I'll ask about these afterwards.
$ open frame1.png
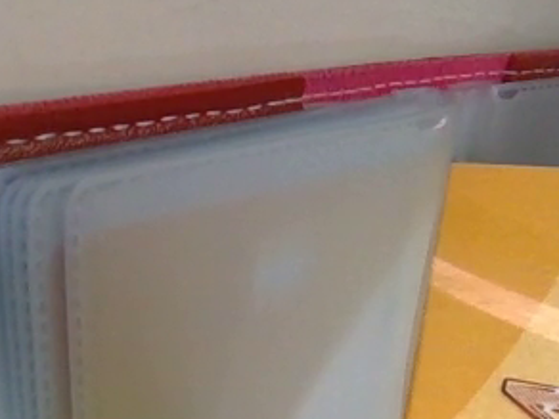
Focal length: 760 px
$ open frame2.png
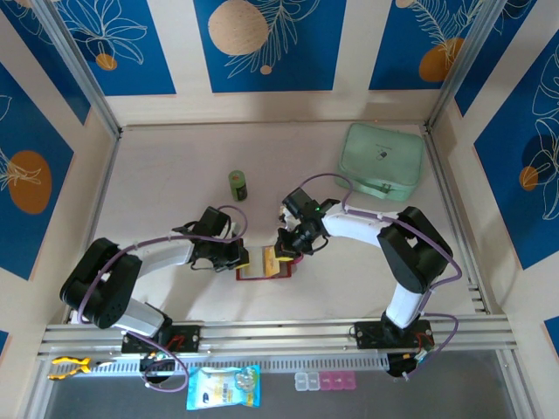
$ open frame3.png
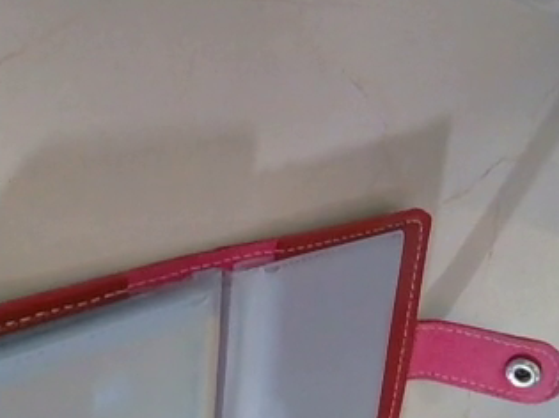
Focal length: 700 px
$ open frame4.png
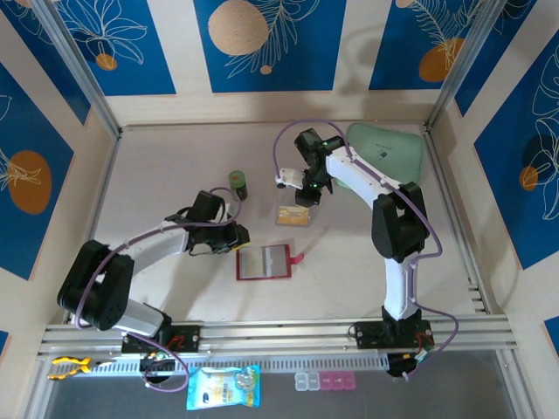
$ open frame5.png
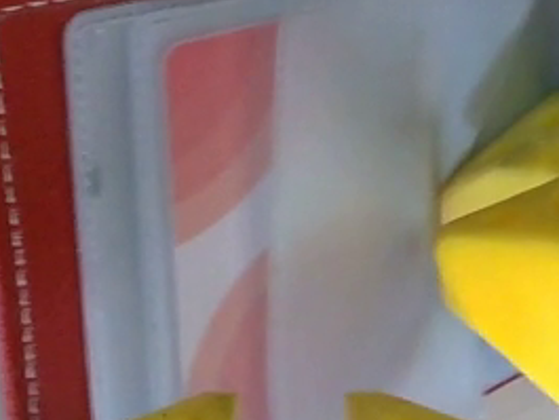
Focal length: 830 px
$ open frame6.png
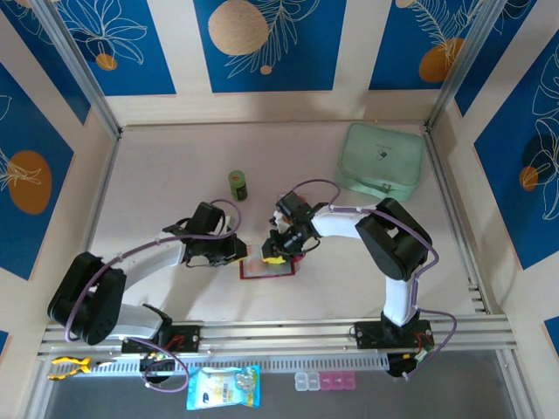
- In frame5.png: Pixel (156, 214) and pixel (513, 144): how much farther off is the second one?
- Behind pixel (156, 214), at a greater camera distance, sits pixel (513, 144), by 0.043m.
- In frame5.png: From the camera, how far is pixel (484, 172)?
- From where the picture was taken, pixel (484, 172) is about 0.153m away.
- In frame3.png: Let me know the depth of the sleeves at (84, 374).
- Relative to the camera, the sleeves at (84, 374) sits at a depth of 0.123m.
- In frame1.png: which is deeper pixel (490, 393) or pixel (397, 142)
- Out of pixel (490, 393) and pixel (397, 142), the one further from the camera is pixel (490, 393).
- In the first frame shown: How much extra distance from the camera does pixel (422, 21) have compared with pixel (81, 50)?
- Measured from the camera, pixel (422, 21) sits behind pixel (81, 50) by 0.034m.
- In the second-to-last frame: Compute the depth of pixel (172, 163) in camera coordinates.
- The distance between the lens and pixel (172, 163) is 0.111m.
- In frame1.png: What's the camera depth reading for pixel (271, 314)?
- Pixel (271, 314) sits 0.088m from the camera.
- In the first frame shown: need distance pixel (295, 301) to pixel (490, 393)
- Pixel (295, 301) and pixel (490, 393) are 0.049m apart.
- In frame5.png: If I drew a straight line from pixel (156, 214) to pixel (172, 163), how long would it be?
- The direct distance between pixel (156, 214) and pixel (172, 163) works out to 0.007m.
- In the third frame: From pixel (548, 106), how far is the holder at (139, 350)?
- A string stretched from pixel (548, 106) to the holder at (139, 350) would measure 0.185m.
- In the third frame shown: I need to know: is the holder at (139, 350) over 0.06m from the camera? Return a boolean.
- True
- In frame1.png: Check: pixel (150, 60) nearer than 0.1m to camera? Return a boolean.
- True
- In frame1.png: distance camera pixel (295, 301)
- The distance between the lens and pixel (295, 301) is 0.090m.
